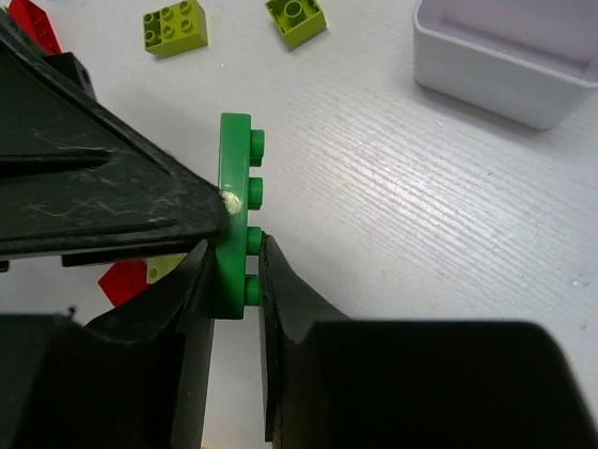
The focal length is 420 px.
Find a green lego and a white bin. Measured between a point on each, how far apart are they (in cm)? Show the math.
Green lego: pixel (297, 15), depth: about 29.2 cm
White bin: pixel (506, 16), depth: about 24.3 cm
Difference in the image plane: about 12.0 cm
Depth difference = 29.2 - 24.3 = 4.9 cm
Total distance = sqrt(difference in the image plane^2 + depth difference^2) = sqrt(12.0^2 + 4.9^2) = 13.0 cm
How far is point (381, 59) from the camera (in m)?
0.289
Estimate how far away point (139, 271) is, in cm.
30.8
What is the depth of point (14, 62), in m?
0.116
